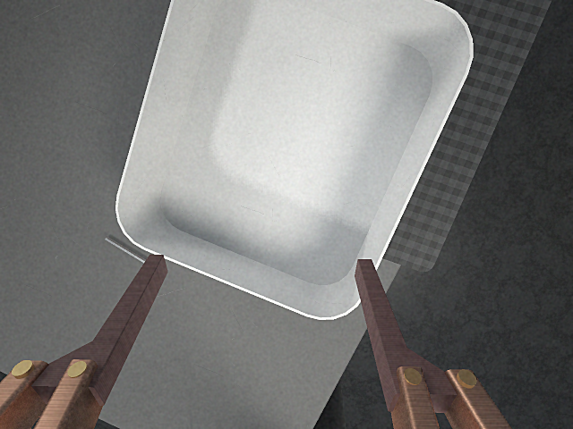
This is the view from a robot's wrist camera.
[request] Which would the camera see as farther away: point (122,121) or point (534,242)?
1. point (122,121)
2. point (534,242)
[reply] 2. point (534,242)
[request] What distance separates the bin at (289,138) from the camera?
1. 33.2 cm
2. 18.8 cm
[reply] 1. 33.2 cm
[request] what is distance of point (380,416) to the camera
1. 38.1 cm
2. 68.7 cm
3. 123.8 cm
4. 21.2 cm
[reply] 3. 123.8 cm
[request] distance from camera to point (38,239)?
1. 38.5 cm
2. 386.2 cm
3. 179.1 cm
4. 83.1 cm
[reply] 1. 38.5 cm
[request] Estimate the distance between the camera and point (7,183).
1. 23.4 cm
2. 37.8 cm
[reply] 2. 37.8 cm
[request] So how far away from us is point (167,301) in this picture?
1. 38.1 cm
2. 62.2 cm
3. 14.2 cm
4. 23.3 cm
[reply] 1. 38.1 cm
